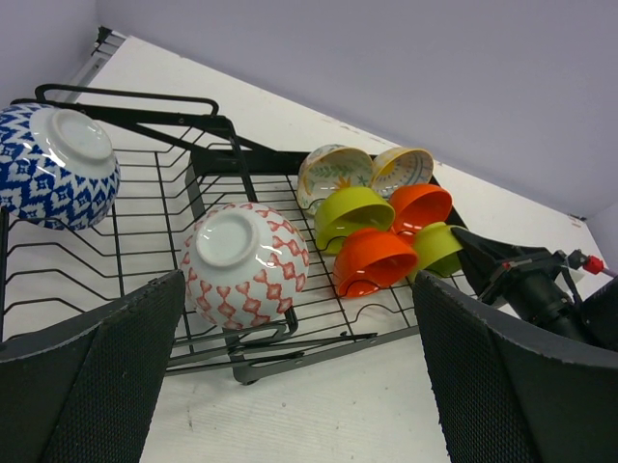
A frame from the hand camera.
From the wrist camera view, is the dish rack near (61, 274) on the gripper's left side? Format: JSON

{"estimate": true}

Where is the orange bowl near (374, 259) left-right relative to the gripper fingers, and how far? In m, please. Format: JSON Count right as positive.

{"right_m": 0.075}

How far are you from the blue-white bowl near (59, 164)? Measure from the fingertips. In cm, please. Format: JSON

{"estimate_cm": 23.4}

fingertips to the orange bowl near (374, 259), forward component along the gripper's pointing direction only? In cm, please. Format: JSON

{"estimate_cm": 18.0}

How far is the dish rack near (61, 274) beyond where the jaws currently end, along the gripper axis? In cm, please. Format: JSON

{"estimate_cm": 14.4}

